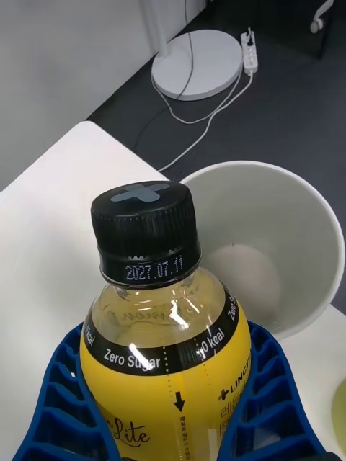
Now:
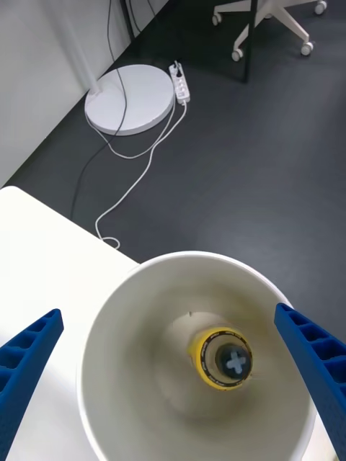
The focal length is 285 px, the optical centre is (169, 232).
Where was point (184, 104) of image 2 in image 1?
[251, 74]
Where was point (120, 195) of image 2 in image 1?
[174, 157]
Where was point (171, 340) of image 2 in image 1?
[212, 264]
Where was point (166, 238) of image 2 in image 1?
hidden
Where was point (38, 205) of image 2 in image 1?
[110, 140]
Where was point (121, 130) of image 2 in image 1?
[183, 94]
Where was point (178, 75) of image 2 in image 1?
[249, 43]
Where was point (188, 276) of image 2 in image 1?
[242, 193]
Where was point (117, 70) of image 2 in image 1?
[189, 34]
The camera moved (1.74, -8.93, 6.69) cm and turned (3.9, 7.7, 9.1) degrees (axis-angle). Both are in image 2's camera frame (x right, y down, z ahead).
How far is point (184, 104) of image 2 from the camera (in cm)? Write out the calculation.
In image 1: (251, 74)
Lens distortion: small
Corrected for the turn = (251, 74) rotated by (-3.9, -7.7, -9.1) degrees = (186, 94)
Shift in y = 94 - 104 = -10 px
Pixels from centre = 94 - 232 = -138 px
Depth = (focal length * move down - pixels from centre * move ahead) / shift = (285 * (-8.93) - (-138) * 6.69) / (-10) = (-2545.05 - (-923.22)) / (-10) = -1621.83 / (-10) = 162.2 cm
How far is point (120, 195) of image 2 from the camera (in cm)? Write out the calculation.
In image 1: (174, 157)
Lens distortion: small
Corrected for the turn = (174, 157) rotated by (-3.9, -7.7, -9.1) degrees = (126, 180)
Shift in y = 180 - 195 = -15 px
Pixels from centre = 180 - 232 = -52 px
Depth = (focal length * move down - pixels from centre * move ahead) / shift = (285 * (-8.93) - (-52) * 6.69) / (-15) = (-2545.05 - (-347.88)) / (-15) = -2197.17 / (-15) = 146.5 cm
